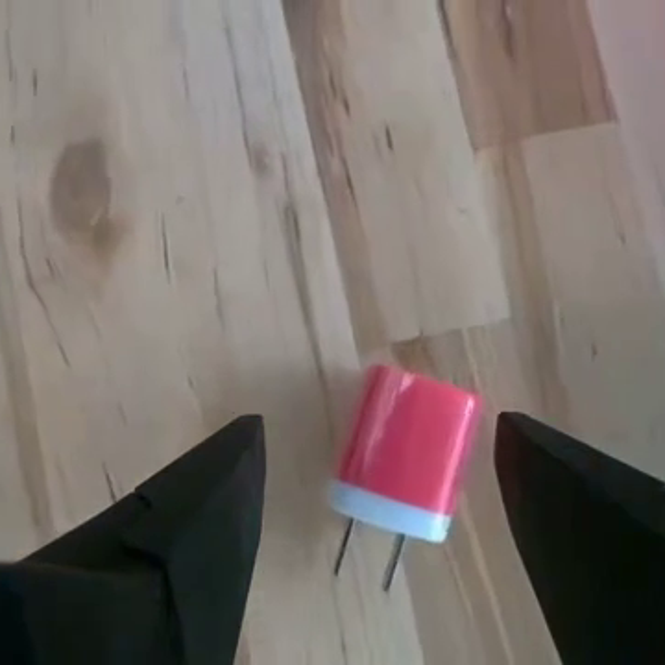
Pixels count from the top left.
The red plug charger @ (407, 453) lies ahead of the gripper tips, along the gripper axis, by 3 cm.
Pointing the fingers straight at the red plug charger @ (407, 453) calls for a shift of 1 cm to the right and 2 cm down.
